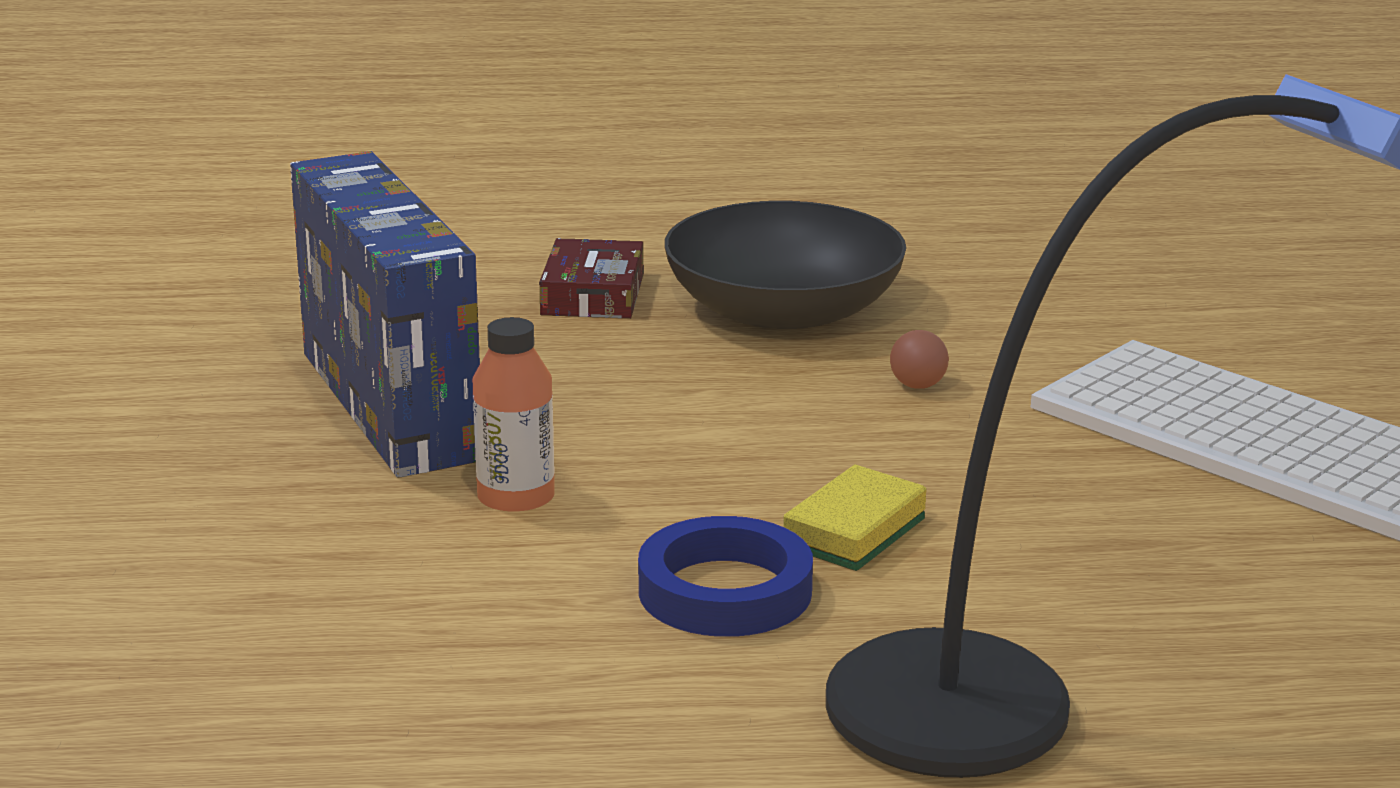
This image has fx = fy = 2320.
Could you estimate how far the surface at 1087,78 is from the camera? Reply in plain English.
Its depth is about 2.37 m.
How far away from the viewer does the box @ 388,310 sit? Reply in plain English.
Its depth is about 1.51 m.
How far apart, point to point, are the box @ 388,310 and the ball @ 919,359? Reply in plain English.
Roughly 0.40 m in a straight line.
